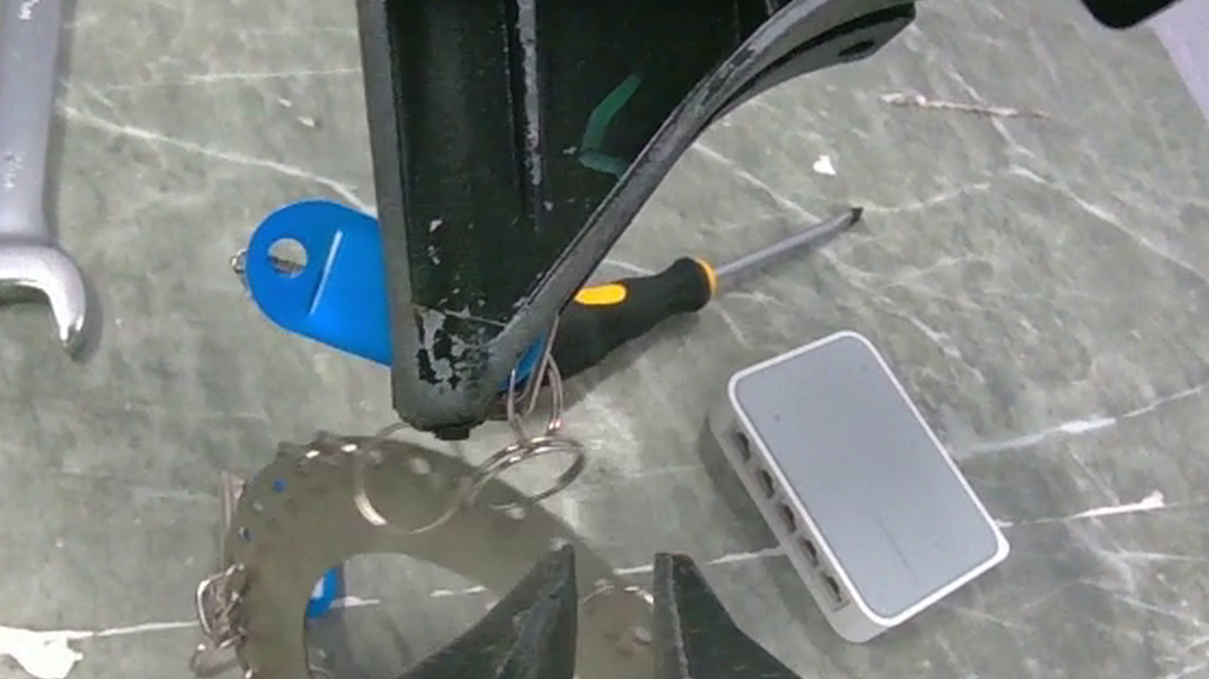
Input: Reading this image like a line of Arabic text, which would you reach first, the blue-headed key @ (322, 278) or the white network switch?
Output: the white network switch
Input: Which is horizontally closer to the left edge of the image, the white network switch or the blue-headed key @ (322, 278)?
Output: the blue-headed key
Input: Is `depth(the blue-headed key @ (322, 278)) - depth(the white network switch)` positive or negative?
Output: negative
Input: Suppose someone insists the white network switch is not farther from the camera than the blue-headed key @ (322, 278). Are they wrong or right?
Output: wrong
